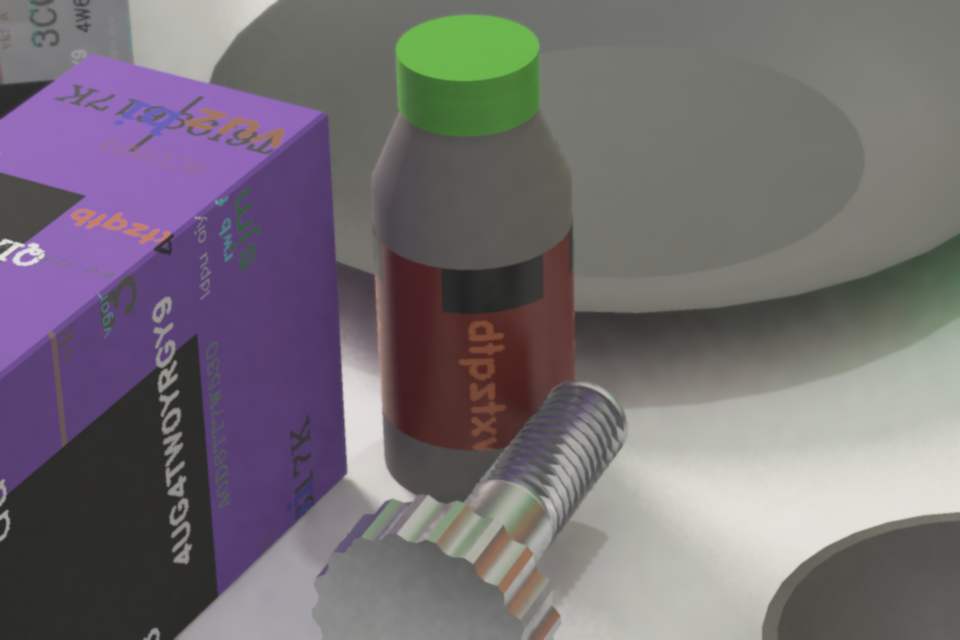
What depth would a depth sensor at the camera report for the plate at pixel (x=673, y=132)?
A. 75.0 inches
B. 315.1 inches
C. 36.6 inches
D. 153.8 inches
C

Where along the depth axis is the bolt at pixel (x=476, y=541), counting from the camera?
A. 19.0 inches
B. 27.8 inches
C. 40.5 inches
B

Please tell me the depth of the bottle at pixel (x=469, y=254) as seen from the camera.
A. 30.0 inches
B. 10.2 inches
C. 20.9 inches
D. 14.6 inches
A

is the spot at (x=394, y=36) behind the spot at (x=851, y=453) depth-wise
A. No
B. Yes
B

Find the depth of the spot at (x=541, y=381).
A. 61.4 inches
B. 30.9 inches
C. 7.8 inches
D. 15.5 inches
B

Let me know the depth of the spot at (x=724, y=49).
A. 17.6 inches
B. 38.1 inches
B

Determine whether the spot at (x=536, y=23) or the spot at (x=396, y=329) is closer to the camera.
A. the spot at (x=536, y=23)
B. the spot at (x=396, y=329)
B

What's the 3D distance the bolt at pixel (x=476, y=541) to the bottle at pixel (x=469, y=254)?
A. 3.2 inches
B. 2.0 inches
A

